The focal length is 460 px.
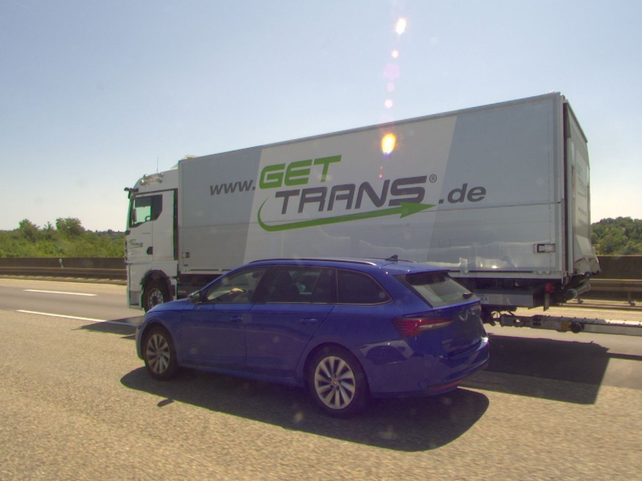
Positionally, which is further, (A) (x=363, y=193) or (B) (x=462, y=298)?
(A) (x=363, y=193)

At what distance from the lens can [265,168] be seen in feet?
30.7

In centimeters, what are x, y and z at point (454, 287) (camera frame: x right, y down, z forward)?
(132, 44, 444)

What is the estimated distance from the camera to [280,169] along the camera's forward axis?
30.1ft

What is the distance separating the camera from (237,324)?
501 cm

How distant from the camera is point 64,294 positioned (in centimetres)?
1907

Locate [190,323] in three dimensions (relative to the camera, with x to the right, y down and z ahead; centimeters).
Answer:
(-149, 92, 550)

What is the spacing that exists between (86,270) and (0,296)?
11.2 metres

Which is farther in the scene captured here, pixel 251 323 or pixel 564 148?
pixel 564 148

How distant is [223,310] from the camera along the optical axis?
17.0 feet

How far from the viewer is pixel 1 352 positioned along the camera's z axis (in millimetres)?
7889

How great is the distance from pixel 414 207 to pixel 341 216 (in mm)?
1422

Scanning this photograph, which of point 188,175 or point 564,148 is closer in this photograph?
point 564,148

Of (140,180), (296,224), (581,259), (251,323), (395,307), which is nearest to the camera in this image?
(395,307)

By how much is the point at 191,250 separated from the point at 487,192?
22.1ft

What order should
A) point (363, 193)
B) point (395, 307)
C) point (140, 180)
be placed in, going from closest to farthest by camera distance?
point (395, 307), point (363, 193), point (140, 180)

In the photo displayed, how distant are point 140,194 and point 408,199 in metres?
7.44

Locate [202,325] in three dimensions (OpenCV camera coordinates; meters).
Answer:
(-1.32, 0.93, 5.34)

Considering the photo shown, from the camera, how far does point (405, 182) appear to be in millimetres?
7471

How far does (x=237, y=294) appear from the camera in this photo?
5658 mm

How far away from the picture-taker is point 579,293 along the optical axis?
6.16m

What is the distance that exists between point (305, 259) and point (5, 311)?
12.4 metres

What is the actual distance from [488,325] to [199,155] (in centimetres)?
872
